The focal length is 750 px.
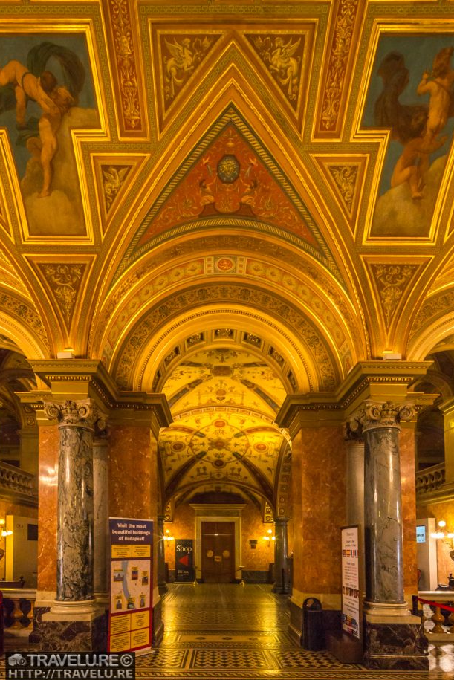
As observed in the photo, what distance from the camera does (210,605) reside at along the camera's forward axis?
2134cm

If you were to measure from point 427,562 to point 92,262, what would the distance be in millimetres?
15366

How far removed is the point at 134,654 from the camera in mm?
11206

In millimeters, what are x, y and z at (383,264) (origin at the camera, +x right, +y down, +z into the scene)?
(2577, -1246, 12268)

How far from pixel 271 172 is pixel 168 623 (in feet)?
34.2

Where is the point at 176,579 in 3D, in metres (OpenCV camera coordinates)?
(-2.21, 10.48, 33.06)

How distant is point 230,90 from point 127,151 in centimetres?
176

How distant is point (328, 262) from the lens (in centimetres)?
1263

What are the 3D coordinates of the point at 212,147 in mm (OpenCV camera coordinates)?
(-222, -2870, 11126)

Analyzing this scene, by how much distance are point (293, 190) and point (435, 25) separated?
322 centimetres

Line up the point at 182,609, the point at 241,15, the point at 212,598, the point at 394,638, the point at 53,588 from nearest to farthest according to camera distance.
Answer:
1. the point at 241,15
2. the point at 394,638
3. the point at 53,588
4. the point at 182,609
5. the point at 212,598

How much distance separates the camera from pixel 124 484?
13912 millimetres

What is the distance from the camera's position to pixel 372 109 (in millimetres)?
10317

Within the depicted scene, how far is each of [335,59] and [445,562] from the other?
16.2 m

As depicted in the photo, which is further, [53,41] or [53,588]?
[53,588]

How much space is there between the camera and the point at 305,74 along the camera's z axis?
10015mm

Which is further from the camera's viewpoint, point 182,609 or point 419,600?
point 182,609

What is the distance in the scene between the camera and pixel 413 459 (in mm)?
13280

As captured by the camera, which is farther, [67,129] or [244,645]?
[244,645]

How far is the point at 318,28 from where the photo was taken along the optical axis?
9460 mm

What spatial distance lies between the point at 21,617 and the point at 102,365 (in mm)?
4962

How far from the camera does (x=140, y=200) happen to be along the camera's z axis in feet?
37.9

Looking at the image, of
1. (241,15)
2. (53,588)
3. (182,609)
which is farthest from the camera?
(182,609)
